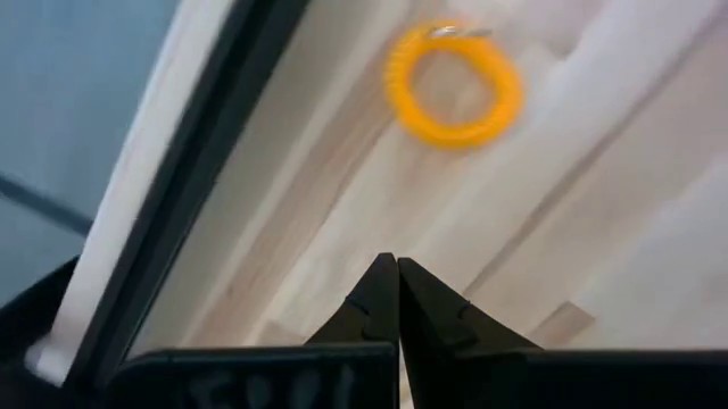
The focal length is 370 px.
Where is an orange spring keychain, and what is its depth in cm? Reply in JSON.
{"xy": [440, 35], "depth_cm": 18.2}
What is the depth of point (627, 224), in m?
0.207
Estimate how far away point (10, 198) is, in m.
1.163
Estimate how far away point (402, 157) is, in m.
0.204
